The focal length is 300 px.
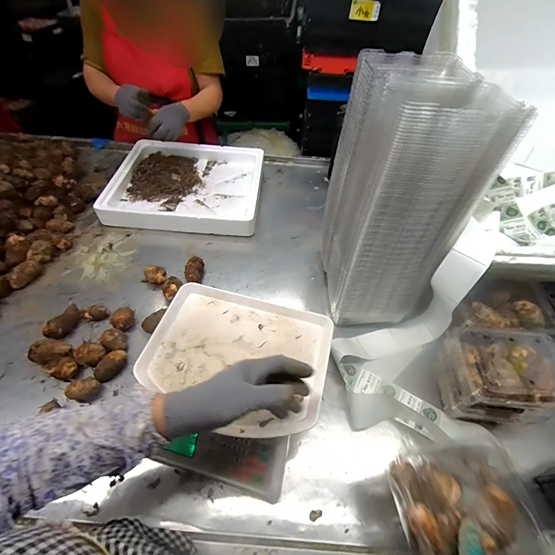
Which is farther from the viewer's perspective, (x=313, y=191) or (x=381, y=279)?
(x=313, y=191)

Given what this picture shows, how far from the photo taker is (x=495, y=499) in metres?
0.398

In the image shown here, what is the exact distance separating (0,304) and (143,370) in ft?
1.689

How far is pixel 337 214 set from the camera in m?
0.637

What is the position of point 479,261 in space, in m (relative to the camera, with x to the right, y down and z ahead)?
(0.334, -0.026, 0.496)

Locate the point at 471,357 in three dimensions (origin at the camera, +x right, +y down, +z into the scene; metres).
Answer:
(0.339, 0.140, 0.525)

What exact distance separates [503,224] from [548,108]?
415mm

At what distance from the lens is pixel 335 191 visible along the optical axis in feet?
2.112

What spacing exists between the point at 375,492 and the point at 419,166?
513mm

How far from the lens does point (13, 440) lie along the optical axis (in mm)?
303

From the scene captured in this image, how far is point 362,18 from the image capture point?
0.864m

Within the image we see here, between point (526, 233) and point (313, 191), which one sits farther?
point (313, 191)

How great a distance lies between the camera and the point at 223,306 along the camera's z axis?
57.2 centimetres

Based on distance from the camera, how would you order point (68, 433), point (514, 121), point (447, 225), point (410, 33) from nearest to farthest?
point (68, 433) → point (514, 121) → point (447, 225) → point (410, 33)

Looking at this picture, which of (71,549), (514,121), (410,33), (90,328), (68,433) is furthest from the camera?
(410,33)

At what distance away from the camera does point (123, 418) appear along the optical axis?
1.038 feet

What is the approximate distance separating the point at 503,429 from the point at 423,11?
108.2 cm

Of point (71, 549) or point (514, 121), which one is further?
point (514, 121)

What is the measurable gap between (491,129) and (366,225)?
0.191m

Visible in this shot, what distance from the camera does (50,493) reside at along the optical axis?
31.1 cm

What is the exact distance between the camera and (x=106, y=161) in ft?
3.989

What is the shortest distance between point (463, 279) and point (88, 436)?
22.71 inches

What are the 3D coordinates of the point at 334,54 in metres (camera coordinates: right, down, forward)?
(0.180, -0.710, 0.956)
